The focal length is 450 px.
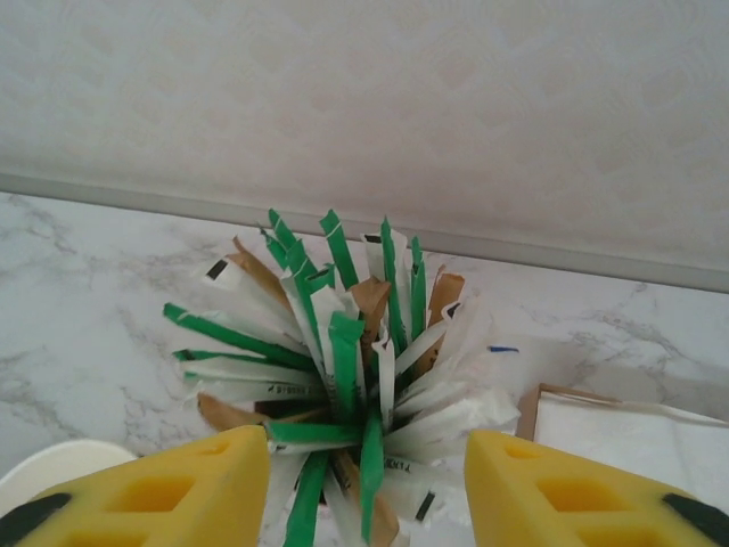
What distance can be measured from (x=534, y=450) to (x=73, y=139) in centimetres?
51.7

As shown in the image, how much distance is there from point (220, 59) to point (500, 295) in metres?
0.307

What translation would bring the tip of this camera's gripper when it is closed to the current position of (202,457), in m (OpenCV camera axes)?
(-0.028, -0.005, -0.017)

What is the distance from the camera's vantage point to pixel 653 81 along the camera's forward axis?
271 mm

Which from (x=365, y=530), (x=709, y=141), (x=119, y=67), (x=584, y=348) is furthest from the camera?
(x=584, y=348)

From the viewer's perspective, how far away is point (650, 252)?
1.412ft

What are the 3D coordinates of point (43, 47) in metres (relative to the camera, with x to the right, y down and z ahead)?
(-0.244, -0.175, 0.340)

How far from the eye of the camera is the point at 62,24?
1.039ft

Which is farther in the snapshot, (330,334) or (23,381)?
(23,381)

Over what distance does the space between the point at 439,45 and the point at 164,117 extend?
0.813ft

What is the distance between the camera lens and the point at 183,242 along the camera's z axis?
468 millimetres

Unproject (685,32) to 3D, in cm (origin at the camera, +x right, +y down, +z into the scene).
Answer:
(17.4, -13.3, 24.2)

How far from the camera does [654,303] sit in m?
0.413

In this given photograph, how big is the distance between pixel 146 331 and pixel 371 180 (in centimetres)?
25.6

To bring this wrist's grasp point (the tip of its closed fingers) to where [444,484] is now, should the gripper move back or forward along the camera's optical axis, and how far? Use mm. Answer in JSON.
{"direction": "forward", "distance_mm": 67}

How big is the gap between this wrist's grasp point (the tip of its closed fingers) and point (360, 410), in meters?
0.147

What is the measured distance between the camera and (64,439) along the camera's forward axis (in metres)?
0.384

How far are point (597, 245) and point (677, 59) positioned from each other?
0.209 m

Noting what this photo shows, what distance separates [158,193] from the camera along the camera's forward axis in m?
0.497

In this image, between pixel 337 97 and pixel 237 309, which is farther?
pixel 337 97

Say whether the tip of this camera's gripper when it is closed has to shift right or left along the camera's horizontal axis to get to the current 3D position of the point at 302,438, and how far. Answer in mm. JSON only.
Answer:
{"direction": "left", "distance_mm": 26}

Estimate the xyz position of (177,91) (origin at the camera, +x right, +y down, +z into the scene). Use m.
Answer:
(-0.149, -0.147, 0.355)

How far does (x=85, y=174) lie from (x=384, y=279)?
452 millimetres

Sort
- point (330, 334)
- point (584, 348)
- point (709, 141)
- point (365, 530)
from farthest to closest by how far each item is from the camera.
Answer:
1. point (584, 348)
2. point (709, 141)
3. point (330, 334)
4. point (365, 530)

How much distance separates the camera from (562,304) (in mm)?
417

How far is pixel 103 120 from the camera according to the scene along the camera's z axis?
40.8 centimetres

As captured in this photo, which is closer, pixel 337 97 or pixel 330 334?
pixel 330 334
